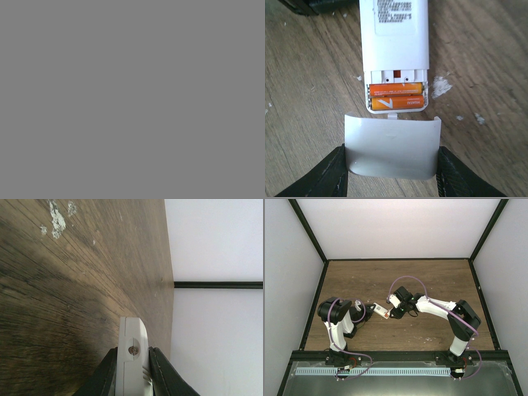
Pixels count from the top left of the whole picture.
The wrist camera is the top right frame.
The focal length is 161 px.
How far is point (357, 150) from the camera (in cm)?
8.8
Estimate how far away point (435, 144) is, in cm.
8.7
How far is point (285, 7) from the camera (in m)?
0.18
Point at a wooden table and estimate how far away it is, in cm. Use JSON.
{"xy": [302, 90], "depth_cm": 17.1}
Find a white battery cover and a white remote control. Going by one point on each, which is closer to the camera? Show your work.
White battery cover: pixel (390, 143), depth: about 8.6 cm
White remote control: pixel (394, 45), depth: about 12.4 cm
Depths: 8.6 < 12.4
Closer to the camera: white battery cover
